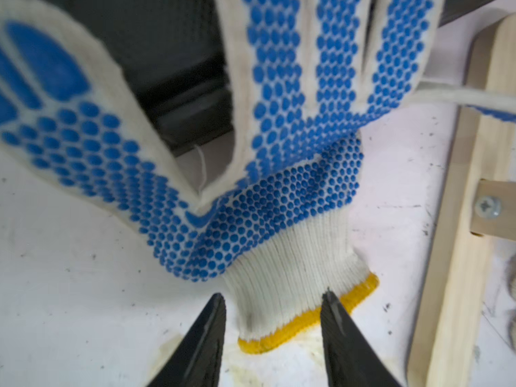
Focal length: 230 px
Q: State the lateral offset of the glove @ (39,88) with respect to the gripper tips.
A) 45 mm to the right
B) 45 mm to the left
A: B
Q: In the tool frame, what's the up-or-down component of the offset to the glove @ (39,88) from the tool axis?
A) 82 mm down
B) 82 mm up
A: B
